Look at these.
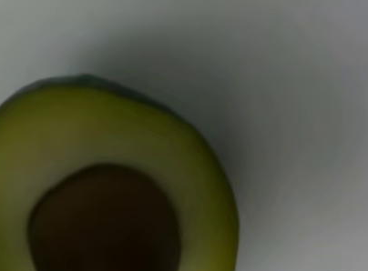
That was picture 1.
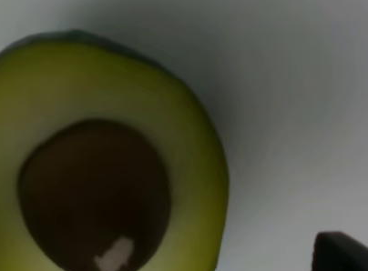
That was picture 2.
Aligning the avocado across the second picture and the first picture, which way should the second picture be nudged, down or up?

down

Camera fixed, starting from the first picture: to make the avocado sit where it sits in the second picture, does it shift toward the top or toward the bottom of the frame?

toward the top

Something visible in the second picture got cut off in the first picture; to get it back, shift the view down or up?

down

